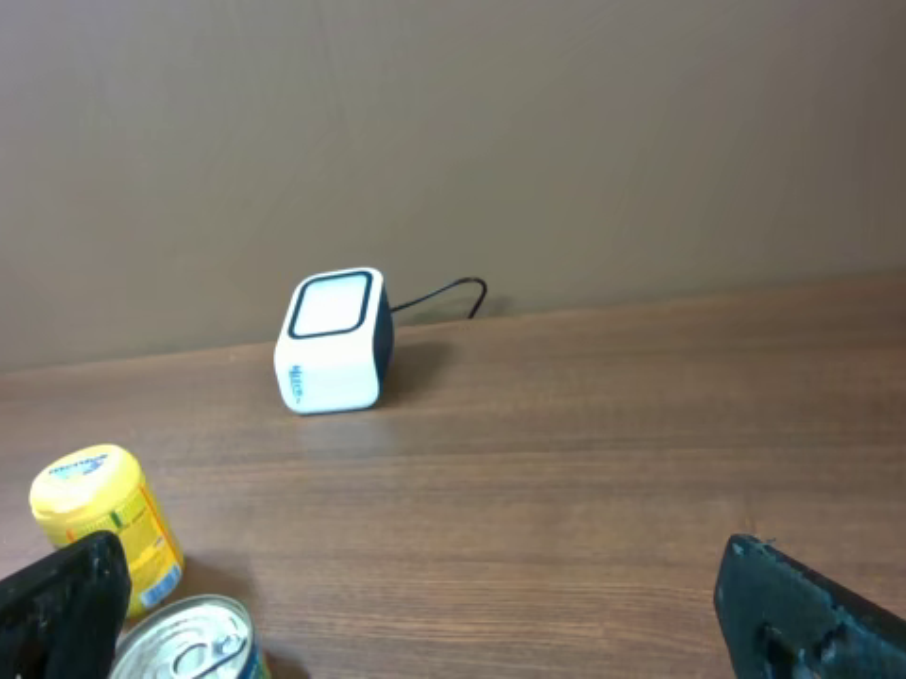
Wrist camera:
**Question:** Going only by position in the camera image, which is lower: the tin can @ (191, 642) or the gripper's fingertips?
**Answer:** The tin can @ (191, 642).

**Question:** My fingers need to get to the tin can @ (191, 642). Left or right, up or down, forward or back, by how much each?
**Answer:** 11.3 cm to the left, 18.5 cm down, 13.4 cm forward.

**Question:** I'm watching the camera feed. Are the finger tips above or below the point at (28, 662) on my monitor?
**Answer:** Above.

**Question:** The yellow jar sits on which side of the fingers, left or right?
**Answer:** Left.

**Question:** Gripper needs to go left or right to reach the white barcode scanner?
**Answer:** Left.

